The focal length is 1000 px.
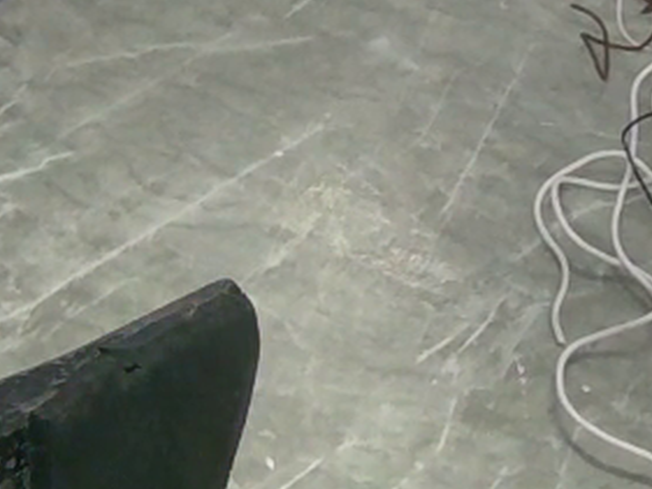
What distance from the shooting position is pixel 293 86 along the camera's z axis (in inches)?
16.48

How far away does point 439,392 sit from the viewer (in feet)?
1.251

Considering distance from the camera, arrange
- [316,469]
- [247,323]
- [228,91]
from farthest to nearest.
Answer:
[228,91] → [316,469] → [247,323]

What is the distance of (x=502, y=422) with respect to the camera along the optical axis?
0.378 m

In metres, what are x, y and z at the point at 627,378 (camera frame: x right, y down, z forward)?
(0.117, 0.054, 0.382)

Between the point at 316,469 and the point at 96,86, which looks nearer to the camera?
the point at 316,469

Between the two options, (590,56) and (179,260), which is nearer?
(179,260)

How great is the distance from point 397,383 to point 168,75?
0.152 metres

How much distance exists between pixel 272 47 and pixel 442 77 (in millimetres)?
70

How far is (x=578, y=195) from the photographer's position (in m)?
0.404

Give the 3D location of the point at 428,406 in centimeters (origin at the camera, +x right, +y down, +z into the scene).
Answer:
(3.9, 6.0, 38.0)

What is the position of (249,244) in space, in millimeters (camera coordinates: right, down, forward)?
(-27, 0, 399)

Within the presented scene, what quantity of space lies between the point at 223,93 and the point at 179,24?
35 millimetres

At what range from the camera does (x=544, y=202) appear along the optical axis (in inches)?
15.89

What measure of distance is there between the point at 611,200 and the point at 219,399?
0.293 metres

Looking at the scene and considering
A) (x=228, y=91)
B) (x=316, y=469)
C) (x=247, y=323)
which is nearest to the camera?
(x=247, y=323)

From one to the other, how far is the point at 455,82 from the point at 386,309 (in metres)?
0.101

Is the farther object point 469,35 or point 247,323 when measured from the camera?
point 469,35

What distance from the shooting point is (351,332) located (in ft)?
1.274

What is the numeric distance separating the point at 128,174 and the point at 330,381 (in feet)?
0.360

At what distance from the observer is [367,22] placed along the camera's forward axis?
42.8 cm

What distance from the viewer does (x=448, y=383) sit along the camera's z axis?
38.2 centimetres

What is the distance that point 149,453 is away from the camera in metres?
0.122
